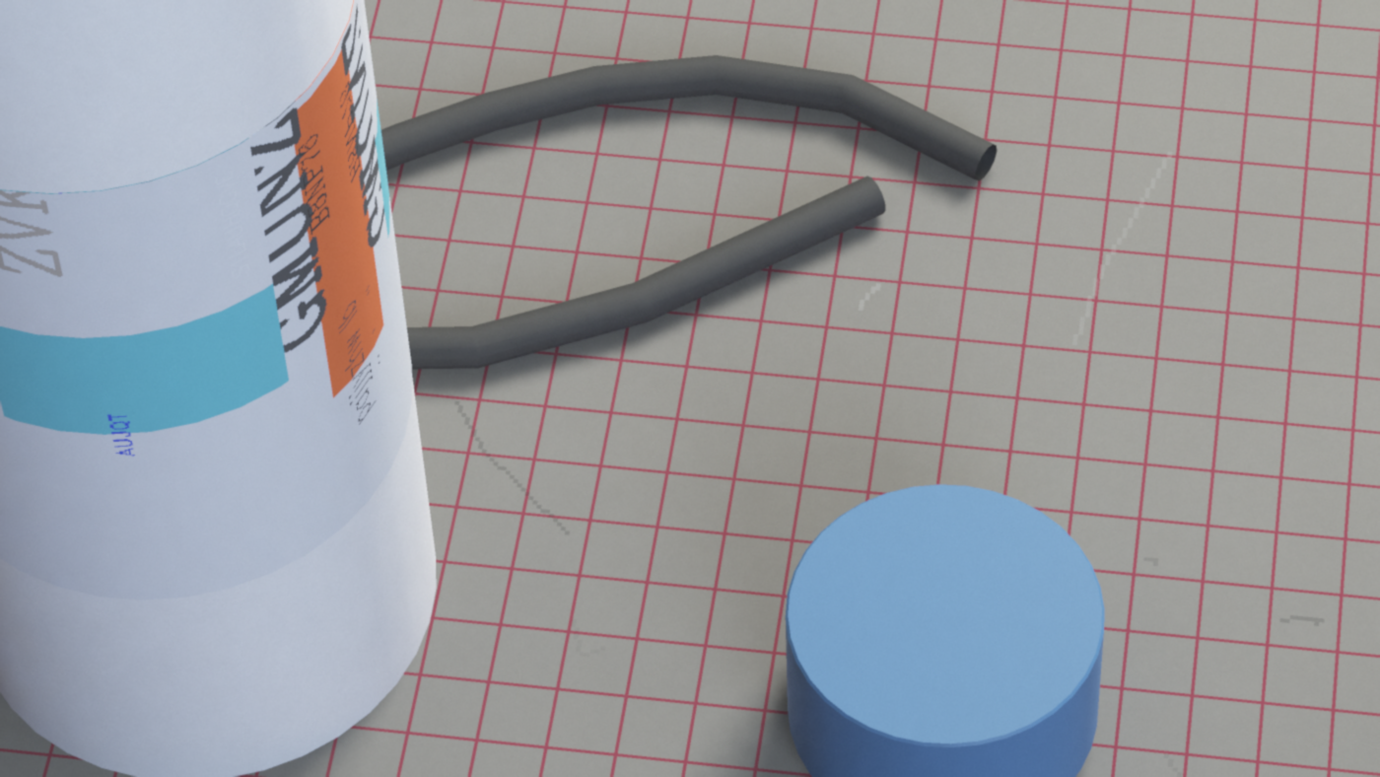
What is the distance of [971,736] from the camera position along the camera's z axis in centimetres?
54.6

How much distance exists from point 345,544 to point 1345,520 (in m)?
0.133

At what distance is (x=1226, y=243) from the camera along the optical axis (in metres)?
0.619

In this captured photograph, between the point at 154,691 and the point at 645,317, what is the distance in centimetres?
9.3

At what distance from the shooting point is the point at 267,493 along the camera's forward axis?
0.530 meters

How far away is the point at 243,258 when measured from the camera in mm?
497

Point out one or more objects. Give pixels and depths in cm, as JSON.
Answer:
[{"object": "cylinder", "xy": [943, 641], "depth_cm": 55.5}]

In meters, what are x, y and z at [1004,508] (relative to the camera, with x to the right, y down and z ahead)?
(0.039, 0.015, 0.567)

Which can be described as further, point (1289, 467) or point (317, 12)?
point (1289, 467)

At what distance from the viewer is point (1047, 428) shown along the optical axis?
1.971 ft

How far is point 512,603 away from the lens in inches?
23.08

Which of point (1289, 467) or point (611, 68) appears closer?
point (1289, 467)

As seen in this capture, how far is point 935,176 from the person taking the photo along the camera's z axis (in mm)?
628

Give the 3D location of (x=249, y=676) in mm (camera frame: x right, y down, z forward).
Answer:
(-54, 35, 555)

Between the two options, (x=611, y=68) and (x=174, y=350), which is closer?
(x=174, y=350)

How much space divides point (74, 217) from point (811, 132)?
0.172 meters

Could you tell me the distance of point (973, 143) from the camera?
0.624 metres

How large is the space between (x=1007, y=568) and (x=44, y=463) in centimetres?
12.1
